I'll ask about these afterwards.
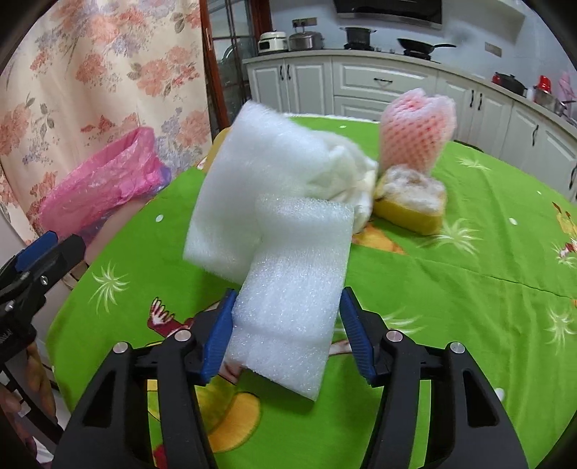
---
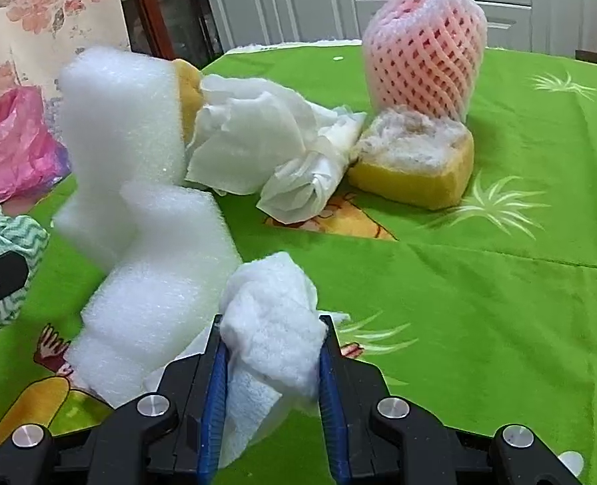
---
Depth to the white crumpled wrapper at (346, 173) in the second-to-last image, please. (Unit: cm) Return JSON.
{"answer_cm": 13.9}

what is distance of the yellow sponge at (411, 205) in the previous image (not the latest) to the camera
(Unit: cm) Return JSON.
{"answer_cm": 15.6}

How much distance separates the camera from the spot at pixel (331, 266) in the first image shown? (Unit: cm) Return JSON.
{"answer_cm": 11.6}

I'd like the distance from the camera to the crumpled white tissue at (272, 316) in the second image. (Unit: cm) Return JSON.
{"answer_cm": 10.6}

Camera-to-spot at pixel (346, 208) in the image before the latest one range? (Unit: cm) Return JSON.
{"answer_cm": 11.9}

